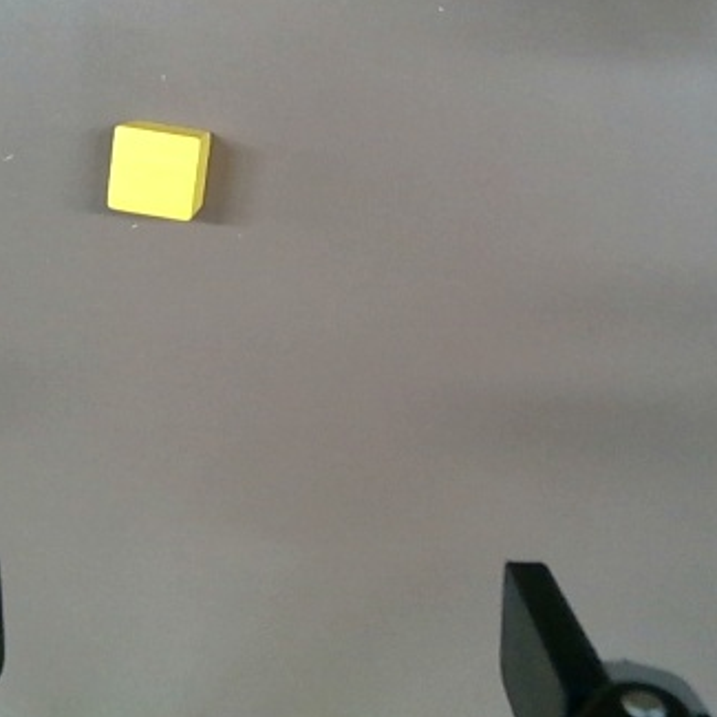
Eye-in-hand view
| the yellow block z distance from camera (cm) | 49.0 |
| left/right shift for the yellow block (cm; positive means right) | -7.7 |
